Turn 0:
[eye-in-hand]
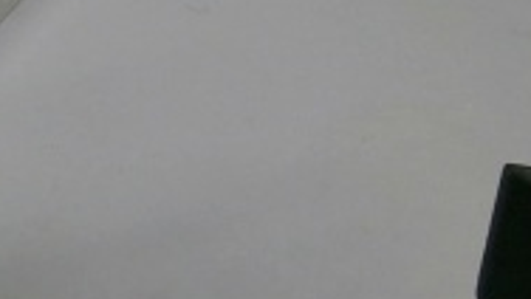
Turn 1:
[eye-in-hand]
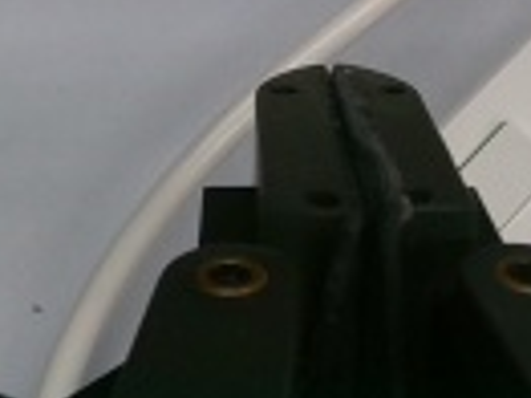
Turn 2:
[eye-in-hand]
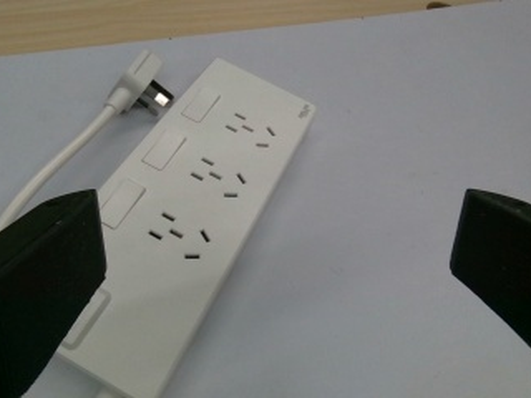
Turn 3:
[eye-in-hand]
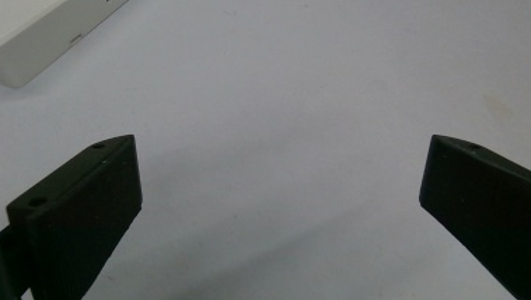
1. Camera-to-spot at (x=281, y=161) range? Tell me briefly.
Estimated at 15.0 cm.
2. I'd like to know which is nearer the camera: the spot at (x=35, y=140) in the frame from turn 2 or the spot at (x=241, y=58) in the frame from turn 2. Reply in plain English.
The spot at (x=35, y=140) in the frame from turn 2, by the look of it.
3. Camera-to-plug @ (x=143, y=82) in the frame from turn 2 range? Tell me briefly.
23.0 cm.
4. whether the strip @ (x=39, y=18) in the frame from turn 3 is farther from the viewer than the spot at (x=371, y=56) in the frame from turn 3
no
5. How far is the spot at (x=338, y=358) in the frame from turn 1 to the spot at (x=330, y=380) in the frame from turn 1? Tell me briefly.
Looks like 0.2 cm.
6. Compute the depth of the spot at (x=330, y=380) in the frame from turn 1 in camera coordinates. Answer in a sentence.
It's 8.4 cm away.
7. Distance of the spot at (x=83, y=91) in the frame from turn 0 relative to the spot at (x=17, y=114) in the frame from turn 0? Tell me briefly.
Estimated: 2.4 cm.
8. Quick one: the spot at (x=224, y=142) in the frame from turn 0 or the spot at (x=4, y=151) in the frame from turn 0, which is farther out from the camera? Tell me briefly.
The spot at (x=224, y=142) in the frame from turn 0.
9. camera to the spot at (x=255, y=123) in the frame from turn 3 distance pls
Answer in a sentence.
Its depth is about 15.9 cm.
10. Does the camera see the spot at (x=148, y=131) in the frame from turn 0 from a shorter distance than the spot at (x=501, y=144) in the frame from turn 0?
yes
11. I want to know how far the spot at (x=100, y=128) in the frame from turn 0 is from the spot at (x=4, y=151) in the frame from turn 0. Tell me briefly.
Roughly 3.2 cm in a straight line.
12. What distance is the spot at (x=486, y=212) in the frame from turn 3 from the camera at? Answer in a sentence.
It's 7.6 cm away.
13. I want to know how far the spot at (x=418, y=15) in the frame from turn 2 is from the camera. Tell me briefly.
About 38.8 cm.
